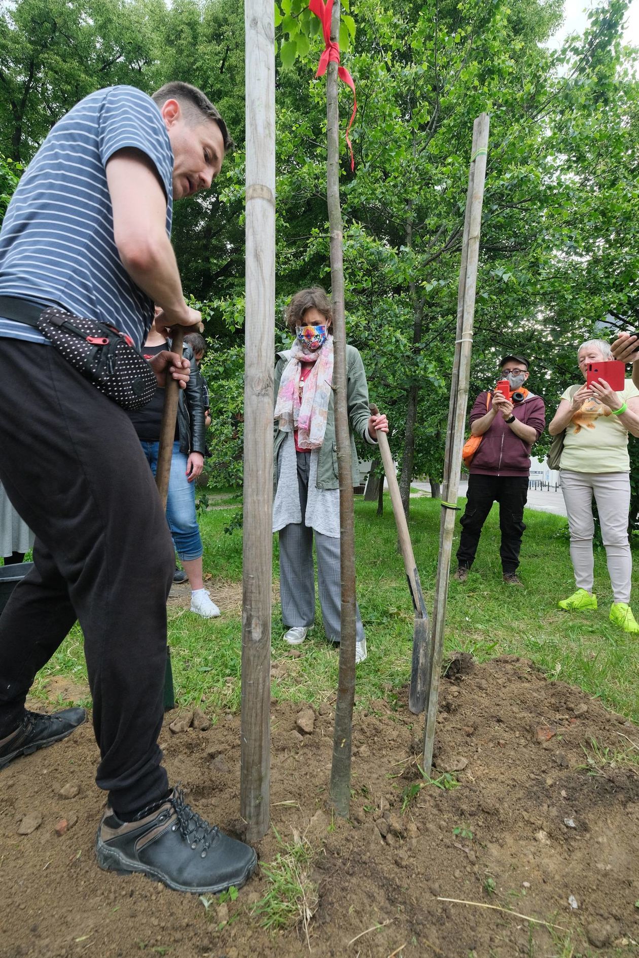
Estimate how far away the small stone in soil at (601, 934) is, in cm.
128.2
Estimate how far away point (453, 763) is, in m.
1.90
